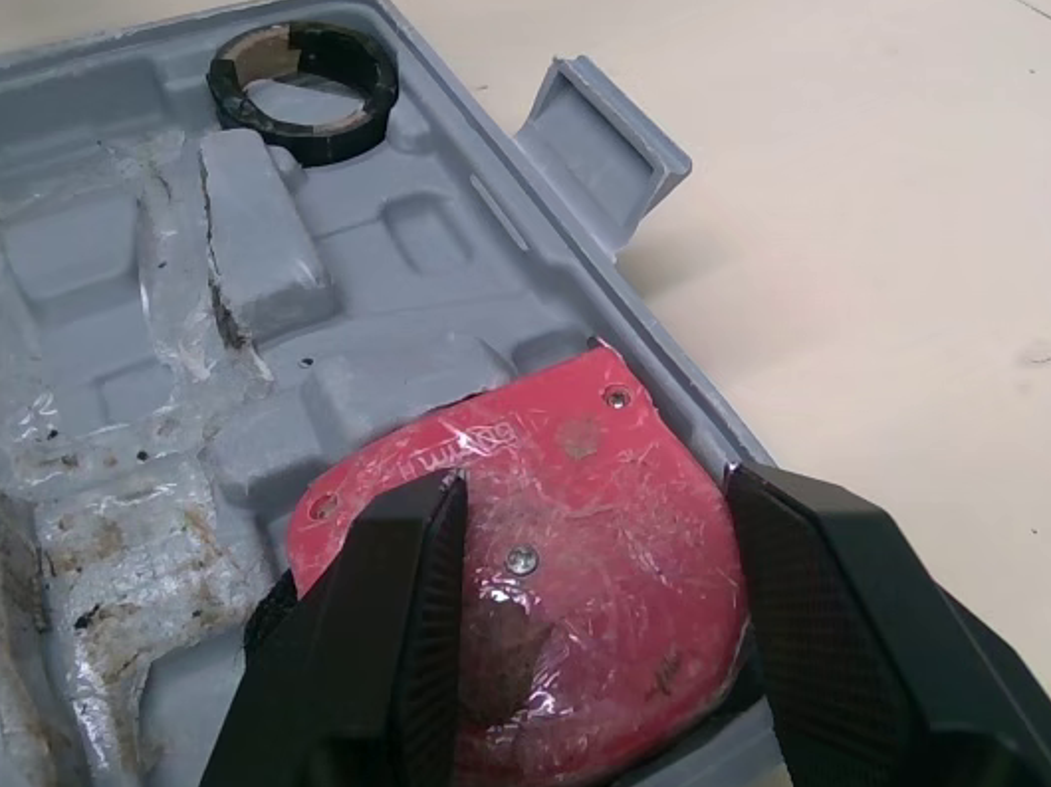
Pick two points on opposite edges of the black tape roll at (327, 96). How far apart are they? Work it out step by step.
Actual size ≈ 4.5 cm
Edge pixels: (213, 61), (389, 116)
Size in pixels = √((389 − 213)² + (116 − 61)²) = 184 px
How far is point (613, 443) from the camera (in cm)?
11.5
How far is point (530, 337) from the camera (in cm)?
14.4
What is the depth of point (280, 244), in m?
0.15
